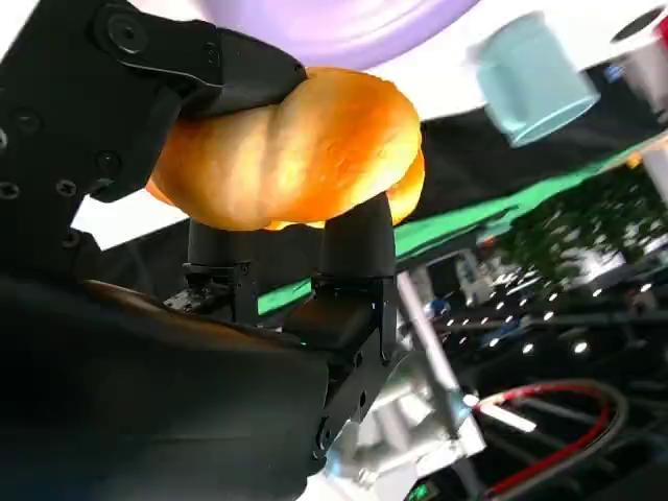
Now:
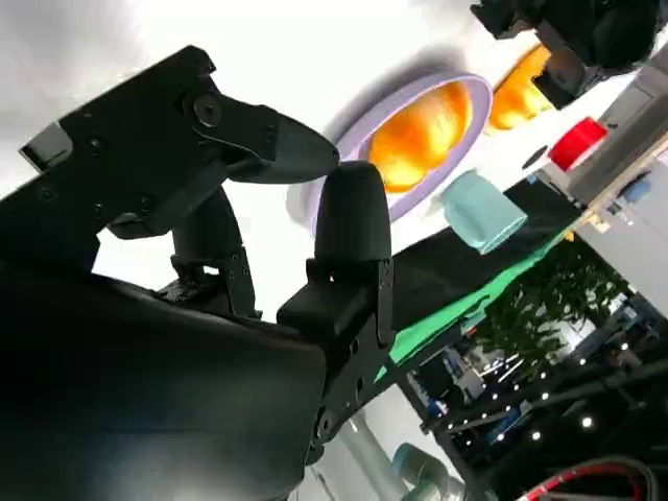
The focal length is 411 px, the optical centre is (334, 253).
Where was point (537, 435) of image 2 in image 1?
[528, 348]
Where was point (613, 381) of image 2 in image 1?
[620, 317]
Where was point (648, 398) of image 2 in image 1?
[650, 338]
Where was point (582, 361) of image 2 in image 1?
[597, 293]
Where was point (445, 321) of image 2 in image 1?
[461, 224]
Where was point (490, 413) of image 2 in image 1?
[490, 320]
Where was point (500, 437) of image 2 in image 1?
[493, 343]
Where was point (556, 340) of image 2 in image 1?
[577, 268]
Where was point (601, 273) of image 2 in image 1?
[652, 211]
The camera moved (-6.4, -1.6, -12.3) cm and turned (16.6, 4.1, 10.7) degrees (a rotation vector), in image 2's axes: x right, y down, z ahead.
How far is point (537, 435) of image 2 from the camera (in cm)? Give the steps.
In image 1: (528, 348)
Lens distortion: small
Without the rotation = (528, 348) rotated by (-16.6, -4.1, -10.7) degrees = (537, 440)
Parallax in y = 440 − 435 = 5 px, too small to triangulate
Estimated depth ≈ 472.9 cm
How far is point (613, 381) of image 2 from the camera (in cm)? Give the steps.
In image 1: (620, 317)
Lens distortion: small
Without the rotation = (620, 317) rotated by (-16.6, -4.1, -10.7) degrees = (614, 386)
Parallax in y = 386 − 381 = 5 px, too small to triangulate
Estimated depth ≈ 441.2 cm
